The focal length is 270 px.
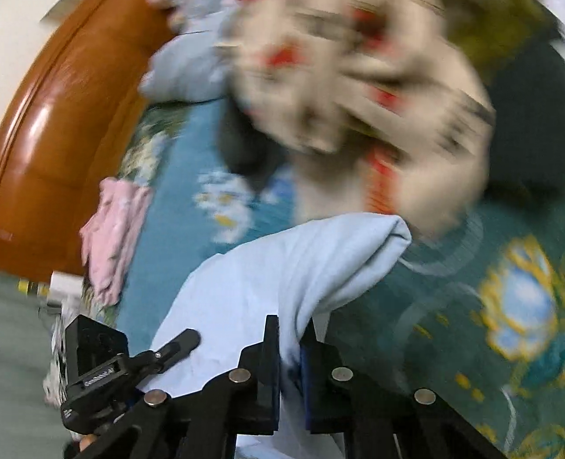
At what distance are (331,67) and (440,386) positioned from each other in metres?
0.24

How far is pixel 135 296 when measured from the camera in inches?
20.95

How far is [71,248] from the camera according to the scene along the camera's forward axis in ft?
2.74

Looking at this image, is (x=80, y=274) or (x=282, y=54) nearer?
(x=282, y=54)

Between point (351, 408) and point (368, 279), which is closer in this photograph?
point (351, 408)

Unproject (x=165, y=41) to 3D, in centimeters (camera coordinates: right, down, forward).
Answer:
(-51.3, -85.1, 89.9)

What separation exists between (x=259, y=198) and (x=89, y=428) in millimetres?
327

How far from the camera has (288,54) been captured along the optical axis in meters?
0.14

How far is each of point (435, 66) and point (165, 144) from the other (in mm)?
678

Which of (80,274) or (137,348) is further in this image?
(80,274)

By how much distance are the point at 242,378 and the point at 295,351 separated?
0.096 ft

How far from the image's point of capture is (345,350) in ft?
0.72

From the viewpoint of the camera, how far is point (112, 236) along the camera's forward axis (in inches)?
21.98

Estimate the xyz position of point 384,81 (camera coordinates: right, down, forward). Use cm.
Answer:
(6.0, -9.0, 13.5)

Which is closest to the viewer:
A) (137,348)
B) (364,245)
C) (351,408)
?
(351,408)

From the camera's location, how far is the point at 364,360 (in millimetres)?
205

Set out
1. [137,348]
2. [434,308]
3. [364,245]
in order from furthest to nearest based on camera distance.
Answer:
[137,348] > [434,308] > [364,245]

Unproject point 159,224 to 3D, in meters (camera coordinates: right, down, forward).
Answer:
(-0.261, -0.013, 0.530)

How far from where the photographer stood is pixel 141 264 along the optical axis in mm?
548

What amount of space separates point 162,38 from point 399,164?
1.24m

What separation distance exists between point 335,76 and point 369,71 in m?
0.02

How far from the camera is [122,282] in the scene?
57.6 centimetres

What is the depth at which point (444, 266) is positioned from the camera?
189mm
